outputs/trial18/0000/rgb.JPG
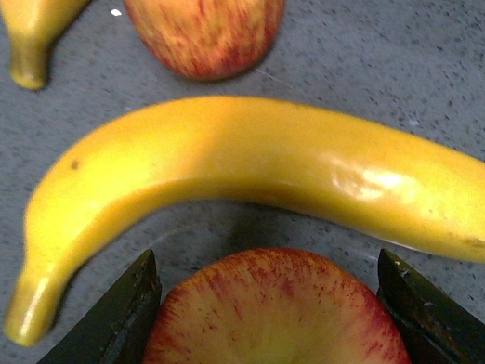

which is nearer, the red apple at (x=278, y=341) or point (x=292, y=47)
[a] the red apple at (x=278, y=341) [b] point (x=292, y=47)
a

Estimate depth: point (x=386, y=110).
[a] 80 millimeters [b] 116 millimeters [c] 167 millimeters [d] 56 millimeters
c

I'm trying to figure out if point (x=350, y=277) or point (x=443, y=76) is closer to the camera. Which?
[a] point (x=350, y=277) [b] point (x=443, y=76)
a

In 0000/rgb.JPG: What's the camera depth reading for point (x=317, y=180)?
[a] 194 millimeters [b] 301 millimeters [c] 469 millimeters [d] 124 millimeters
d

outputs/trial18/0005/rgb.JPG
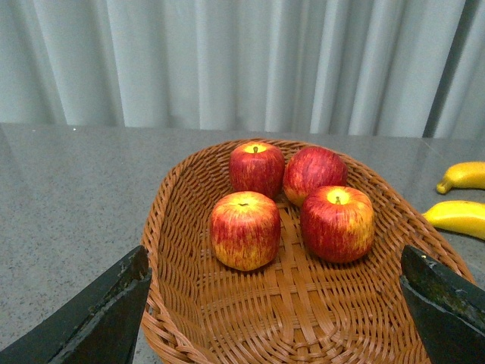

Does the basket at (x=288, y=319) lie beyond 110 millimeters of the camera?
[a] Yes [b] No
a

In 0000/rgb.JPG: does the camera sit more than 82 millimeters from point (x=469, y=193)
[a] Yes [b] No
a

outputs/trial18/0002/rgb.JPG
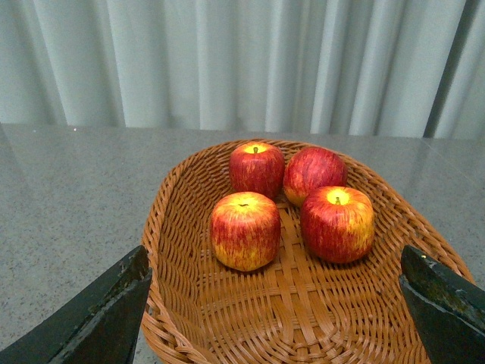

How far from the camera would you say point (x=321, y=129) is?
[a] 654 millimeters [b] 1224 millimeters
a

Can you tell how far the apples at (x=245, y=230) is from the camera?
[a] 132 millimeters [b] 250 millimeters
b

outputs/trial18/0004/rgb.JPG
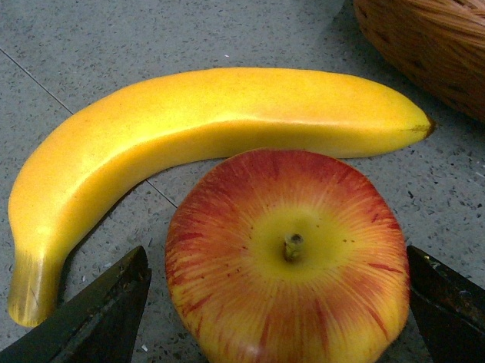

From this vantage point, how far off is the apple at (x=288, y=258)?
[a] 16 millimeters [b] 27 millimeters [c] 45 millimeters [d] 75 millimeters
d

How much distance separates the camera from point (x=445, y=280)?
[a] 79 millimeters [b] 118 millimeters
a

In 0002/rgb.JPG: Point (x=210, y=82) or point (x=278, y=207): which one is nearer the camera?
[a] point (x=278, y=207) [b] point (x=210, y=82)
a

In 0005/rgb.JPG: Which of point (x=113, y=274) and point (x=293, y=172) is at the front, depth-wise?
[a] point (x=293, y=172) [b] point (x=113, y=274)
b

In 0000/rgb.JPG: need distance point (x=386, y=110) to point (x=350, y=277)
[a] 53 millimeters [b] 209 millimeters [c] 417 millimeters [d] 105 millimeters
d

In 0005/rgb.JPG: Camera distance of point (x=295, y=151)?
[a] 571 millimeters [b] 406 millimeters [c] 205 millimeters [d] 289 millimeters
b

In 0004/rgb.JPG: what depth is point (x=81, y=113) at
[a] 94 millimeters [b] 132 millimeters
b

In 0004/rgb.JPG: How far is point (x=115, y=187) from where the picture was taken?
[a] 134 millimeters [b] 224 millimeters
a

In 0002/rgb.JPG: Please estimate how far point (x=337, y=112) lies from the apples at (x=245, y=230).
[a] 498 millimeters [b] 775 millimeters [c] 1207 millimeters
a

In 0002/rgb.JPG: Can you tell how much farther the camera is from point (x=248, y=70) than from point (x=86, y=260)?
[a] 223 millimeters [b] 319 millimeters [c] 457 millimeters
b

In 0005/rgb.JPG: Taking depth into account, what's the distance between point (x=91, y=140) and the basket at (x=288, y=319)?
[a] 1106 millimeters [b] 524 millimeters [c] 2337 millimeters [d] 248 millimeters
b

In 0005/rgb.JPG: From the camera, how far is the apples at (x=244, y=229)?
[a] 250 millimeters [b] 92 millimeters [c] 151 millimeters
a

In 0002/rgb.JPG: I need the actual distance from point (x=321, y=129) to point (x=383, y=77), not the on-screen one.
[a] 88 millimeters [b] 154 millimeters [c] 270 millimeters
b

